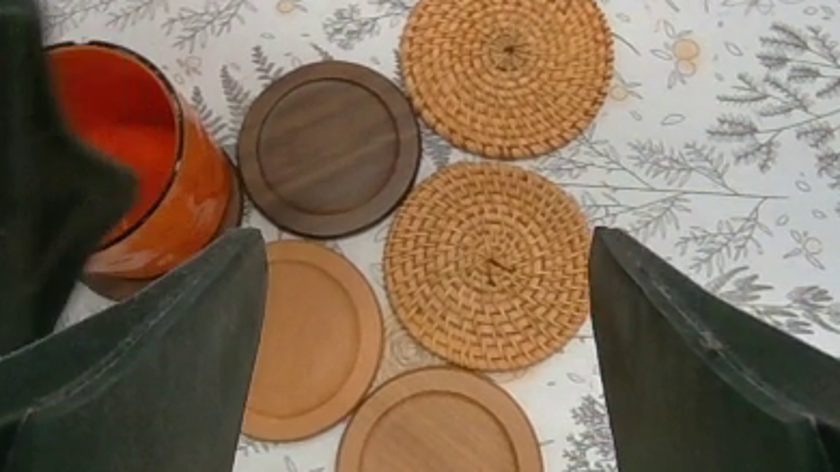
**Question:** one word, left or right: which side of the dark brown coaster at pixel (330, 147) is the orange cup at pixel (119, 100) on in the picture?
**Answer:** Left

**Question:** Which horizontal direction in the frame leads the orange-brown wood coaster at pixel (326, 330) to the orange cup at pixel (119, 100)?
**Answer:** Left

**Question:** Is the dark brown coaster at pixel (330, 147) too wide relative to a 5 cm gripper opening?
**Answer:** Yes

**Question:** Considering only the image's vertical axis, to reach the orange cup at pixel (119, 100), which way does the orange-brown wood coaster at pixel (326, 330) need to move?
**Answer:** Up

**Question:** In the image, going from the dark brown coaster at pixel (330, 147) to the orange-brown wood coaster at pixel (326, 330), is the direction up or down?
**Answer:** Down

